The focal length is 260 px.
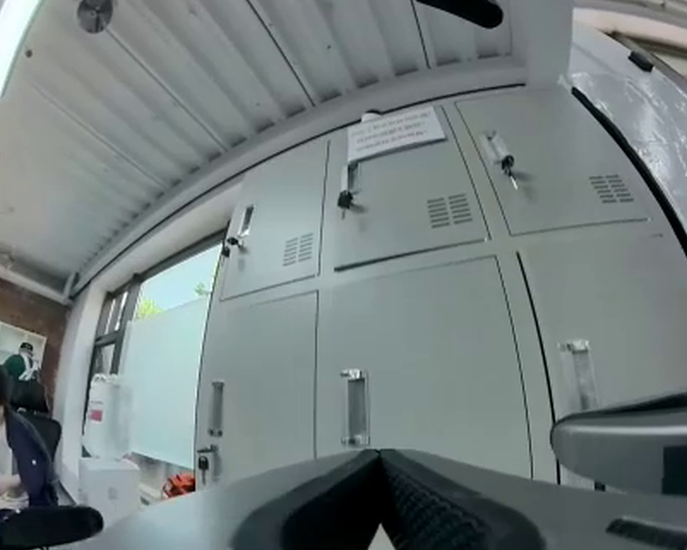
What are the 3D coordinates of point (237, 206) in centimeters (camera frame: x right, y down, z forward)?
(-28.8, -19.1, 70.0)

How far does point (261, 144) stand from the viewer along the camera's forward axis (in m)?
1.60

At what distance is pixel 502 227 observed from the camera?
350 millimetres

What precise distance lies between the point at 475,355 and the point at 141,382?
2.62m

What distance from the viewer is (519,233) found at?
0.34 metres

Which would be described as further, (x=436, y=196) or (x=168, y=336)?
(x=168, y=336)

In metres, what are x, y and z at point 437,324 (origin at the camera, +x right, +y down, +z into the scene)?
(0.126, 0.065, 0.326)

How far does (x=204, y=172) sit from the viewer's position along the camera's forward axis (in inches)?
71.98

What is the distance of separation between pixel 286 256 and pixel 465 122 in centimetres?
46.5

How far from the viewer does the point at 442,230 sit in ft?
1.28

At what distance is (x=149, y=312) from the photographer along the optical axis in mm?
2274

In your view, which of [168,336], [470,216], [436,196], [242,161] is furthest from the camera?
[168,336]

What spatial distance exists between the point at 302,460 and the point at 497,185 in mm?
534

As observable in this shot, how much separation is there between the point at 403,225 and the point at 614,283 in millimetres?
327

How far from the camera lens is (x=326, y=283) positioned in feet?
1.44

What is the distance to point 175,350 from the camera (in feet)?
5.85

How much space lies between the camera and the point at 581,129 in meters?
0.37

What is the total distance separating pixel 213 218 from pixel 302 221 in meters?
1.75

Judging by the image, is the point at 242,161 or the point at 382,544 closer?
the point at 382,544

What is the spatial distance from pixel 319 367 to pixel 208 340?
0.29m

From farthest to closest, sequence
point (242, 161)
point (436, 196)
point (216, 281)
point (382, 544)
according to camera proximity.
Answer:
point (242, 161), point (216, 281), point (436, 196), point (382, 544)

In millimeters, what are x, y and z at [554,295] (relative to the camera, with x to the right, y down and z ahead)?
(271, 16, 272)

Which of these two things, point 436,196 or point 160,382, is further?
point 160,382
